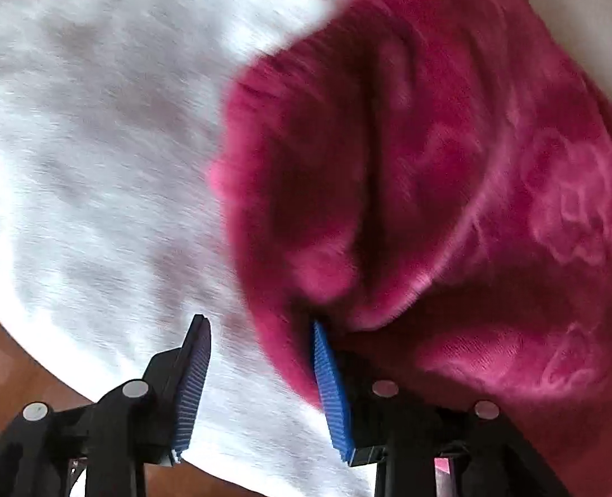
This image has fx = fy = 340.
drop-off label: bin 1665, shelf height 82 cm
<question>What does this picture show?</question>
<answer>It shows my open gripper at the edge of a rumpled, deep pink fabric item on a light-coloured surface.</answer>
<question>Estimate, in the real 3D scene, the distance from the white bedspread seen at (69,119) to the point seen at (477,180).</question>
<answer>219 mm</answer>
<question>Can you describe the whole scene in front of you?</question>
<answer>A deep pink, plush-looking piece of fabric with a raised floral pattern lies bunched up on a pale, mottled grey-white surface. My two dark gripper fingers reach in from the bottom of the view, one of them right at the edge of the fabric. A brown surface shows in the lower left corner.</answer>
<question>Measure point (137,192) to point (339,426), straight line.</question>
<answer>144 mm</answer>
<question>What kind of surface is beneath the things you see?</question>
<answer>It is a pale grey-white surface that looks soft and mottled, like a cloth cover.</answer>
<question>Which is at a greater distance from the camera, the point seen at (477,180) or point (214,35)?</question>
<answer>point (214,35)</answer>
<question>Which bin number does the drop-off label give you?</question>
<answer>Bin 1665</answer>
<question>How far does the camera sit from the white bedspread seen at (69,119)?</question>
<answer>155 mm</answer>
